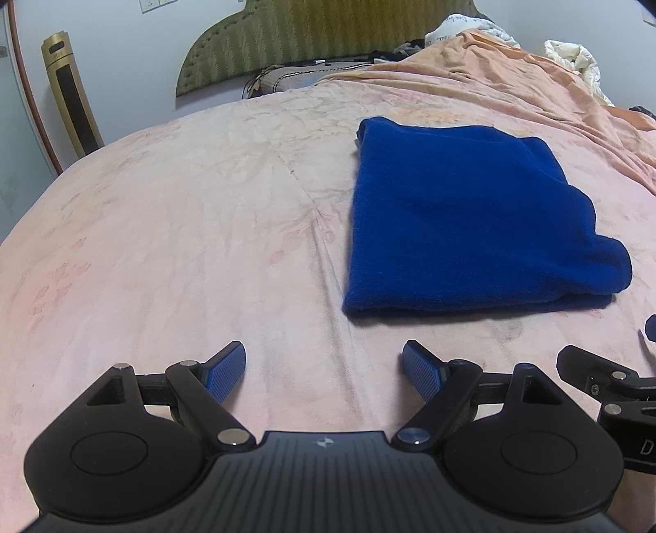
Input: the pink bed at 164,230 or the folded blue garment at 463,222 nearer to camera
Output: The folded blue garment.
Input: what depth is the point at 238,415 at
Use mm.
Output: 142 millimetres.
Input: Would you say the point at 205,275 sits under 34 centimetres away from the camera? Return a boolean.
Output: True
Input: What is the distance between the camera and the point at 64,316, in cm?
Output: 20.2 centimetres.
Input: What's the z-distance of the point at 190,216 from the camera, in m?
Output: 0.283 metres.
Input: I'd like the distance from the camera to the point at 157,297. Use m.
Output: 0.209 metres.
